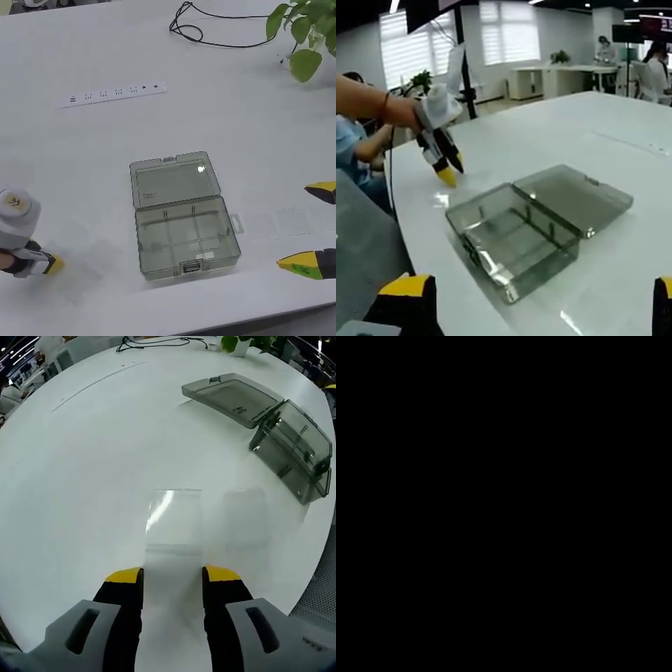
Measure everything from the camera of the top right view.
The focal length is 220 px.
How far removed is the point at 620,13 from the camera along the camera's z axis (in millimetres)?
4279

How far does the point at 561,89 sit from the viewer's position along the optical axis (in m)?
3.860

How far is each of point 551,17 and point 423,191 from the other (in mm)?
6450

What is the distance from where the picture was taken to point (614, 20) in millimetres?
4317

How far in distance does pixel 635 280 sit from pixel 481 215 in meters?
0.241

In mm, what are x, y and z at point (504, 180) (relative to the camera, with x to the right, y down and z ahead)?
(1, 25, 459)

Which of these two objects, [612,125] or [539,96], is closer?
[612,125]

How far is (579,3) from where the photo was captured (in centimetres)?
471.0

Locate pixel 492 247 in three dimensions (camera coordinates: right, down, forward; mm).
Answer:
(-18, 110, 298)

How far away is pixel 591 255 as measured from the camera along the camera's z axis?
254 millimetres

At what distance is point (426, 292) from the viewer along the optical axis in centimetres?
9.1

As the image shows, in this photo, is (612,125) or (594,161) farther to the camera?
(612,125)

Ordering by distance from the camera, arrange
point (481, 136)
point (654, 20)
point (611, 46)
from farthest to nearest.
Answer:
1. point (611, 46)
2. point (654, 20)
3. point (481, 136)

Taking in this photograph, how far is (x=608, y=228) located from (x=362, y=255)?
0.354 meters

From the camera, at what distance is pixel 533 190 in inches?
14.06

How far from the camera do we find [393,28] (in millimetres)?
3923

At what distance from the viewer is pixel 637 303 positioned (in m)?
0.176

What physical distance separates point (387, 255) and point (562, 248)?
10.52 inches

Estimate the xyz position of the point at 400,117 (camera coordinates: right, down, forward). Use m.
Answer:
(-0.198, -0.095, 0.387)

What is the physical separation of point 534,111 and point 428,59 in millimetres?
4600

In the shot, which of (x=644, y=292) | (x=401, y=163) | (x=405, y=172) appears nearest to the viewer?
(x=644, y=292)

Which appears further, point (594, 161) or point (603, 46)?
point (603, 46)

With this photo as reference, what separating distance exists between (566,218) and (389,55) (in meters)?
5.365
